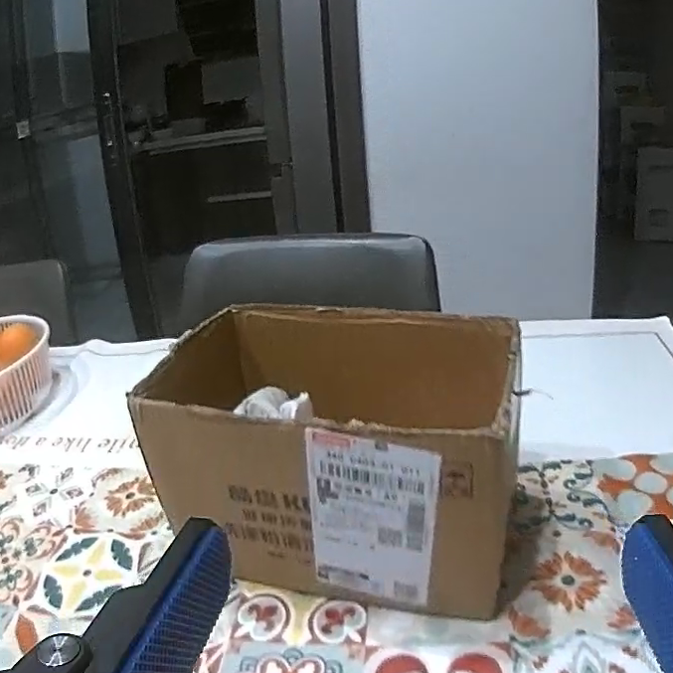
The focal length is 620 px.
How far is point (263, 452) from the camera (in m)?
0.337
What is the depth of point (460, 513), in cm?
32.6
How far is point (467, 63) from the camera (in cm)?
137.4
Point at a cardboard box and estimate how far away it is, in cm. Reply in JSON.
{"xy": [385, 499], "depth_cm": 33.3}
